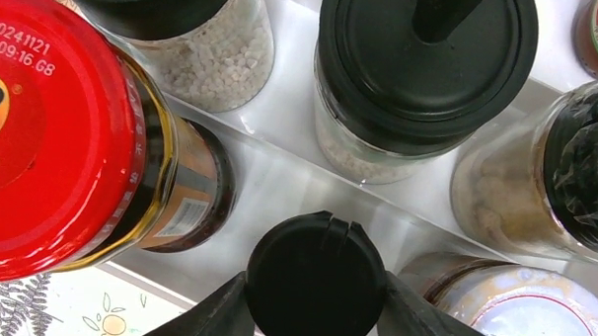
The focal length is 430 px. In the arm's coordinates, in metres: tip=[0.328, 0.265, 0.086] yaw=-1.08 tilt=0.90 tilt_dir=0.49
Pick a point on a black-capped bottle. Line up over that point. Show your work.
Black-capped bottle: at (317, 272)
Spot straight below the gripper: (314, 280)
Offset right in the image ≈ 0.001 m
Offset up in the image ≈ 0.005 m
Image right, in the arm's axes = (cos(yaw), sin(yaw)) = (cos(-1.08), sin(-1.08)) = (0.471, -0.882)
Image up, in the arm's axes = (-sin(yaw), cos(yaw)) = (0.882, 0.471)
Move = offset right × image right + offset up × image up = 0.001 × (0.471, -0.882) + 0.005 × (0.882, 0.471) = (0.005, 0.001) m
New position = tip + move = (0.328, 0.265) + (0.005, 0.001) = (0.333, 0.266) m
Length of the move = √(0.005² + 0.001²) = 0.005 m
Lined up to begin with (within 0.02 m)? 0.005 < 0.02, so yes
